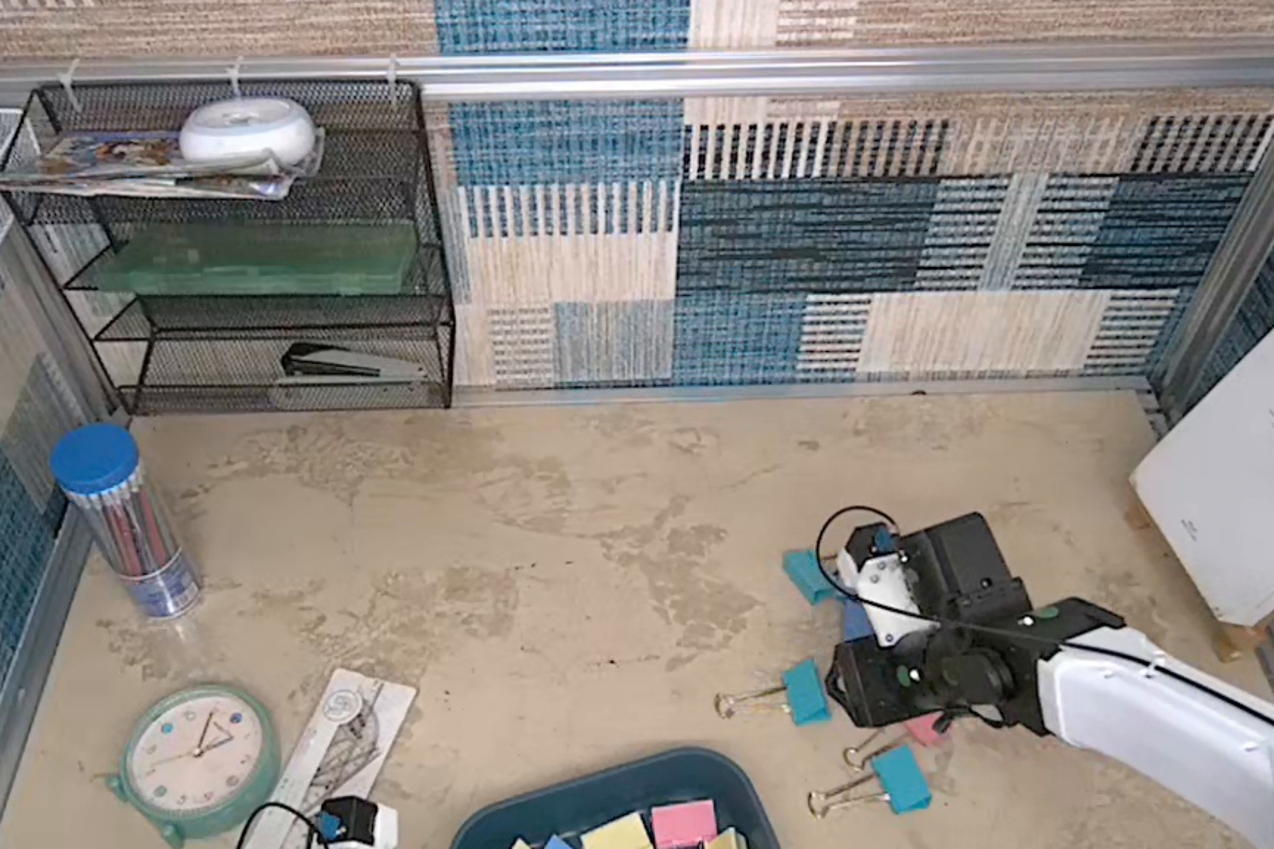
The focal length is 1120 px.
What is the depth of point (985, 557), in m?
0.736
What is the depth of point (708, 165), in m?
1.062
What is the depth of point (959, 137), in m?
1.045
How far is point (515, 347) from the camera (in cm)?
122.4
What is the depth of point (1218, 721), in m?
0.546
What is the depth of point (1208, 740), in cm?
54.1
